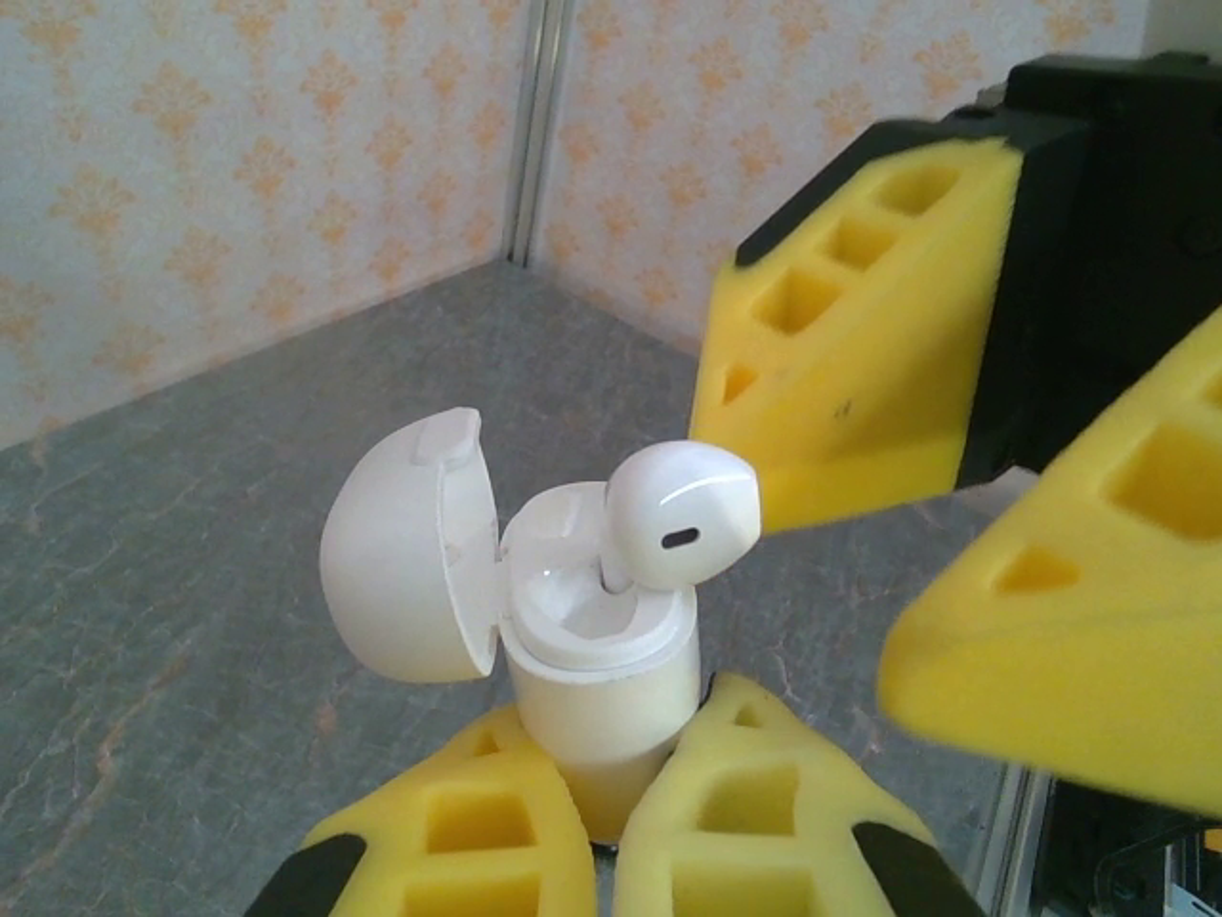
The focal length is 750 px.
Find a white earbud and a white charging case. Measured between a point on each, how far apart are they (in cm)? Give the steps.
White earbud: at (682, 512), depth ≈ 7.2 cm
White charging case: at (596, 673), depth ≈ 7.1 cm
Offset across the image ≈ 1.7 cm
Depth offset = 7.2 - 7.1 = 0.1 cm
Distance = √(offset across the image² + depth offset²) = √(1.7² + 0.1²) = 1.7 cm
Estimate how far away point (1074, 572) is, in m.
0.063
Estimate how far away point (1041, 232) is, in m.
0.107
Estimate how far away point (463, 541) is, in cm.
7.5
